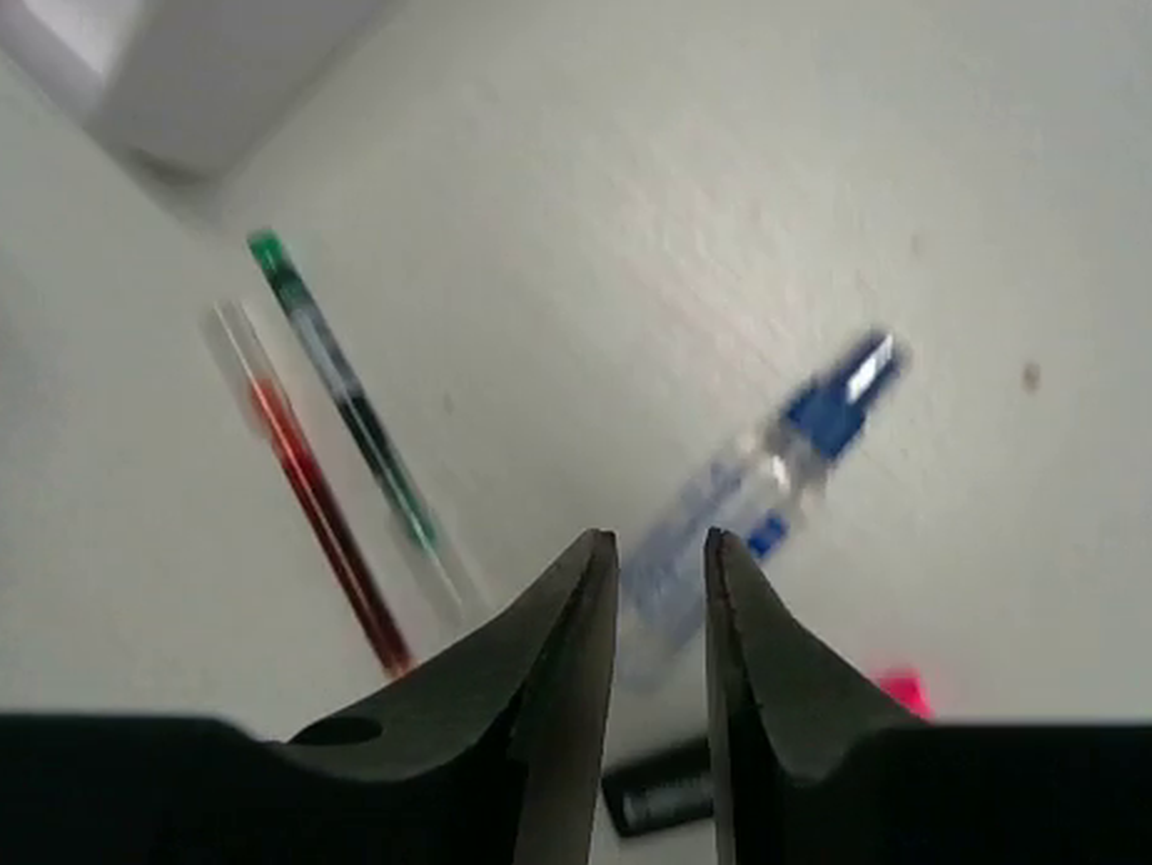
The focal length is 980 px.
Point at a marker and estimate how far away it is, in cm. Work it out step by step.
Location: (297, 305)
Opposite edges: (258, 233), (462, 602)
Span in the image = √((462 - 258)² + (602 - 233)²) = 422 px
True span ≈ 13.5 cm
Depth = focal length × true span / span in the image = 980 × 13.5 / 422 = 31.4 cm
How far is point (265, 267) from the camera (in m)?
0.312
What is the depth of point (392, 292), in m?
0.317
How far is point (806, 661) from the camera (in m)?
0.095
